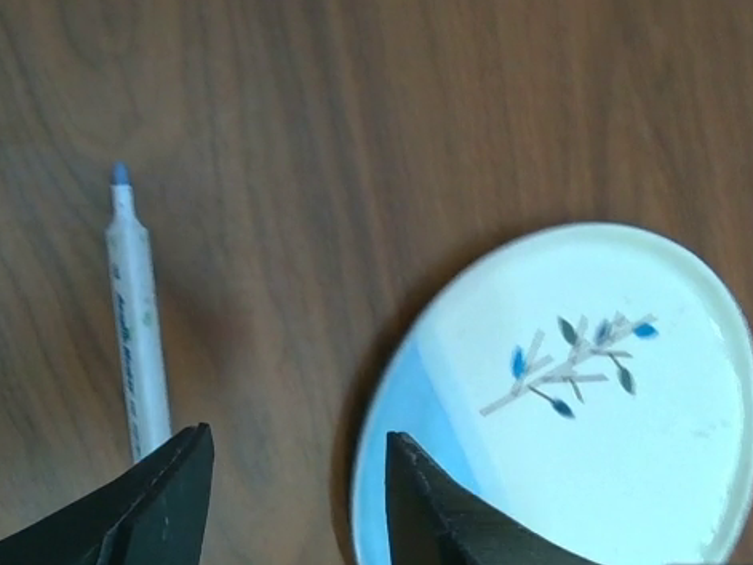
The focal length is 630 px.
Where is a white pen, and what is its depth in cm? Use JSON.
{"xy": [144, 376], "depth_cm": 20.3}
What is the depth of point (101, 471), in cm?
21.2
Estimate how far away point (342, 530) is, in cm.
24.4
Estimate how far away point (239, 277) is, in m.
0.22
